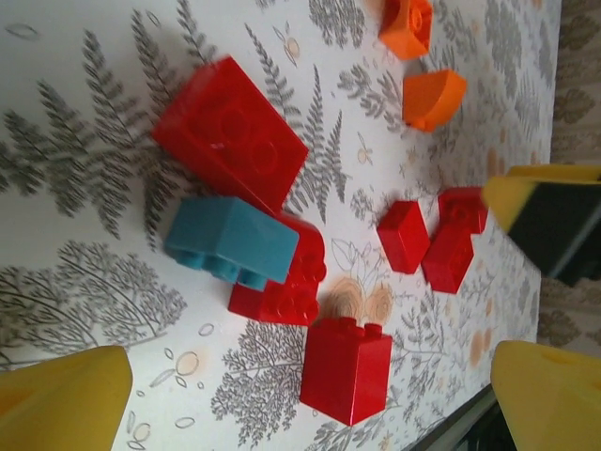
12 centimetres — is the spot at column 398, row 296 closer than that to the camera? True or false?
False
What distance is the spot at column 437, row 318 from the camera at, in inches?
About 12.2 inches
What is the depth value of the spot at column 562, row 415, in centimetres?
About 6.9 centimetres
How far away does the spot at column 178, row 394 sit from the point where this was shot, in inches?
About 5.3 inches
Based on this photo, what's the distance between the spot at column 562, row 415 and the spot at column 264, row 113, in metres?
About 0.115 metres
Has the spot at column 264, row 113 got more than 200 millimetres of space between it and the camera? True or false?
False
